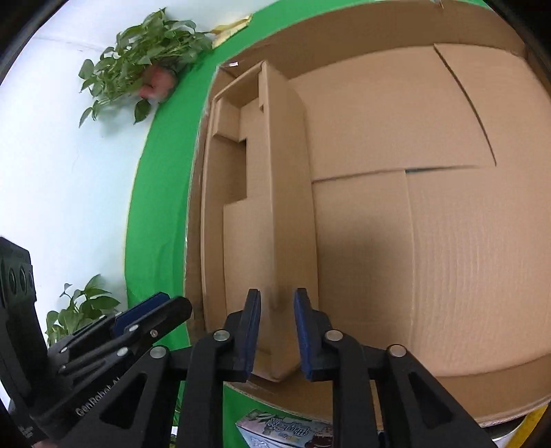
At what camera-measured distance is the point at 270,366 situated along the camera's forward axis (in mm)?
131

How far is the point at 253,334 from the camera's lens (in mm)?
85

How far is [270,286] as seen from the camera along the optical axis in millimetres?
145

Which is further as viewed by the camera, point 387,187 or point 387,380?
point 387,187

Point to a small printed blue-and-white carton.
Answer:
(276,427)

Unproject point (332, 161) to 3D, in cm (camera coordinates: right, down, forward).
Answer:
(5.7, -6.9, 19.1)

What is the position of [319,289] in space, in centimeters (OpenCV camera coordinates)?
(4.1, 5.3, 18.5)

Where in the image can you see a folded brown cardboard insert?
(276, 207)

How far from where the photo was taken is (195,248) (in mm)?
187

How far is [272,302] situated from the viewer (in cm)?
14.2

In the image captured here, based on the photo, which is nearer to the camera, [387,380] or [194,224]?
[387,380]

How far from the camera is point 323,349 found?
72 mm

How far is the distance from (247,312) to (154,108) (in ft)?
3.443

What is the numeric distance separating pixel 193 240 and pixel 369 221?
160 mm

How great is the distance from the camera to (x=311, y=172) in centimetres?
20.1

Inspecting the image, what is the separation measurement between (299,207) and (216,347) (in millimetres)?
132

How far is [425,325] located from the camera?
12.7 cm

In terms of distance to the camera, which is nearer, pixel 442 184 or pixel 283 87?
pixel 442 184

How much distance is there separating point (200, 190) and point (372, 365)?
195mm

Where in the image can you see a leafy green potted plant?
[145,62]
